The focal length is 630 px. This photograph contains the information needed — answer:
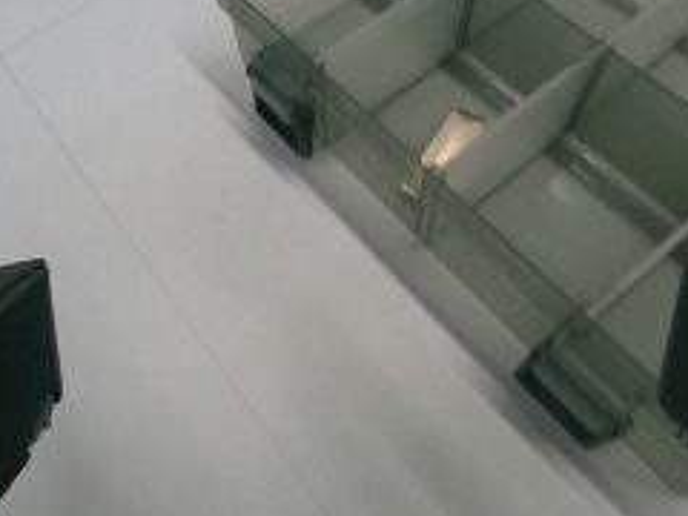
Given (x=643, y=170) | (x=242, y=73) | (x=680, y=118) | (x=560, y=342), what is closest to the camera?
(x=560, y=342)

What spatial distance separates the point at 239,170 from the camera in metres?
0.208

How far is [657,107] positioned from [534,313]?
2.66 inches

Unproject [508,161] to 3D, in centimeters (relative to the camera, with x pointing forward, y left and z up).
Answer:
(18.8, -4.8, 2.9)

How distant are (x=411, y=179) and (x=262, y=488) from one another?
3.60 inches

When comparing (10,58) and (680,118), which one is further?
(10,58)

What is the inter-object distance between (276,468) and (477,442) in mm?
55

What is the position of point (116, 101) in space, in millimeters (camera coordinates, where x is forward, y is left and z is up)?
(221, 83, 57)

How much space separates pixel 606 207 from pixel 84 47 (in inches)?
7.68

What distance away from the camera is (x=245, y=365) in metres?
0.181

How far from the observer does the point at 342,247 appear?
19.5 cm

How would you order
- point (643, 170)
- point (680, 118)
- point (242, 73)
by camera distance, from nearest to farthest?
point (680, 118) → point (643, 170) → point (242, 73)

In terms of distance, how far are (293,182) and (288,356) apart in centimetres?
5.9

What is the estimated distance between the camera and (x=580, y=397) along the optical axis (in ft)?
0.487

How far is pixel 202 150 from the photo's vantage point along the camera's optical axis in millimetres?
212

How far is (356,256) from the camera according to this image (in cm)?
19.4

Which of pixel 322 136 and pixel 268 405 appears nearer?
pixel 268 405

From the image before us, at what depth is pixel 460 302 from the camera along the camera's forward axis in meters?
0.187

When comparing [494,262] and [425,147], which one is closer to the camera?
[494,262]

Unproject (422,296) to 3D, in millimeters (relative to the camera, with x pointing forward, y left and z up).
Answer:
(188, -23, -11)

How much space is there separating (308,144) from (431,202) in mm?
52

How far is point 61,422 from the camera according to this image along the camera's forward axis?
0.573 ft

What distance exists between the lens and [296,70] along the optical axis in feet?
0.581
